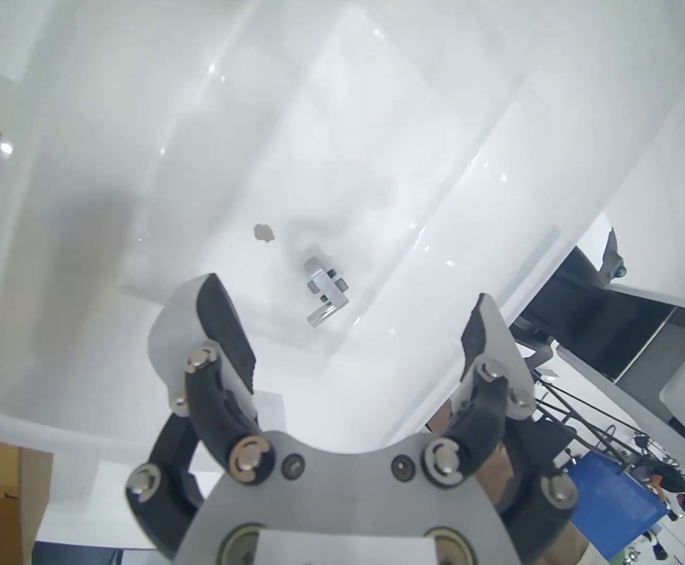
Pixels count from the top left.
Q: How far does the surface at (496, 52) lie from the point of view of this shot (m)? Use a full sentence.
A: In this image, the depth of the surface at (496, 52) is roughly 0.175m.
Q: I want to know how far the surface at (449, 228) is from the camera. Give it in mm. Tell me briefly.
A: The surface at (449, 228) sits 224mm from the camera.
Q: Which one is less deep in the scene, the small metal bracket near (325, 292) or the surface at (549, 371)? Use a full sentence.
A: Of the small metal bracket near (325, 292) and the surface at (549, 371), nearest the camera position is the small metal bracket near (325, 292).
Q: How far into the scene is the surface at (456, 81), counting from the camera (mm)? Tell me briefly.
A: The camera is separated from the surface at (456, 81) by 175mm.
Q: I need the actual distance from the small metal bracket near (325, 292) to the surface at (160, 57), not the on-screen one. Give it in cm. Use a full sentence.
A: A string stretched from the small metal bracket near (325, 292) to the surface at (160, 57) would measure 15.6cm.
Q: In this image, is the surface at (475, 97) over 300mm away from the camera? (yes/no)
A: No
